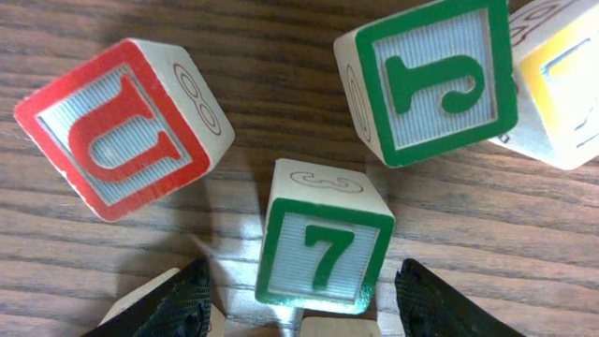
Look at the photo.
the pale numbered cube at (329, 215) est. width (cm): 2.9
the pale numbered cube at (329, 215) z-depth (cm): 7.0
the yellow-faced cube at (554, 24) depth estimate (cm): 6.3
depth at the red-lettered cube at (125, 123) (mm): 61
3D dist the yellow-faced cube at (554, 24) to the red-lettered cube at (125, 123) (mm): 91
